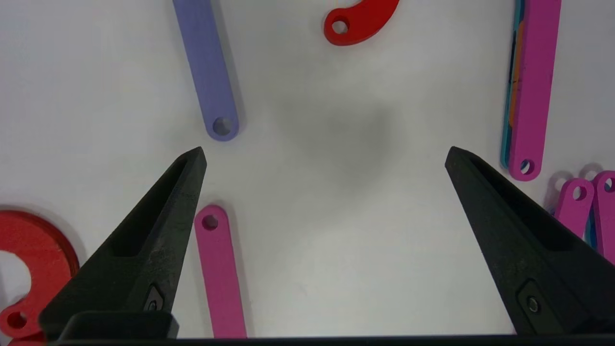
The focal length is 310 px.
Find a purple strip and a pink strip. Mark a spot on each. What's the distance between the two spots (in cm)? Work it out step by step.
Purple strip: pixel (206, 72), depth ~ 16.6 cm
Pink strip: pixel (218, 269), depth ~ 18.0 cm
Gap across the image ~ 11.0 cm
Depth gap = 18.0 - 16.6 = 1.4 cm
Total distance = sqrt(gap across the image**2 + depth gap**2) = sqrt(11.0**2 + 1.4**2) = 11.1 cm
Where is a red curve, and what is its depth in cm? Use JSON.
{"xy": [360, 21], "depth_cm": 17.1}
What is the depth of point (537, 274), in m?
0.07
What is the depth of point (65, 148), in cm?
16.9
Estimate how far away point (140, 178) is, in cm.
17.5
